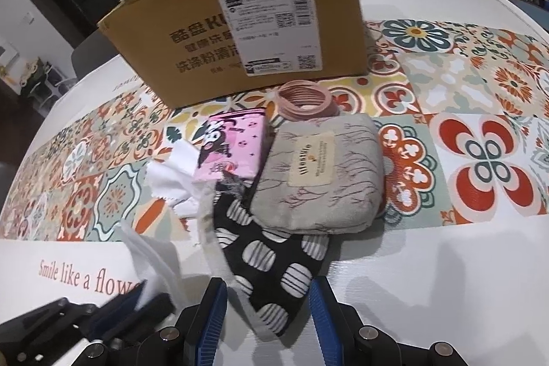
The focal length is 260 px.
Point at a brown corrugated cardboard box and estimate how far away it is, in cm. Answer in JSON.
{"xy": [170, 29], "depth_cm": 17.5}
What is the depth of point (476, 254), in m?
0.124
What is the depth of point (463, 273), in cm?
12.3
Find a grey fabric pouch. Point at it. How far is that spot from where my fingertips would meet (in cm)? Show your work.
Where the fingertips would meet: at (269, 287), depth ≈ 12.9 cm
Grey fabric pouch: at (321, 182), depth ≈ 14.5 cm
Forward = object depth - fingertip depth = 14.5 - 12.9 = 1.6 cm
Right of the fingertips ≈ 2.9 cm
Down from the fingertips ≈ -5.5 cm
Total distance = √(forward² + right² + down²) = √(1.6² + 2.9² + (-5.5)²) = 6.4 cm
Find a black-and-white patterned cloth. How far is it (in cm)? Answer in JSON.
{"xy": [271, 268], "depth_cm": 13.3}
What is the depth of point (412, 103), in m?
0.182
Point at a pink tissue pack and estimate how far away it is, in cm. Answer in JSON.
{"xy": [231, 148], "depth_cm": 18.4}
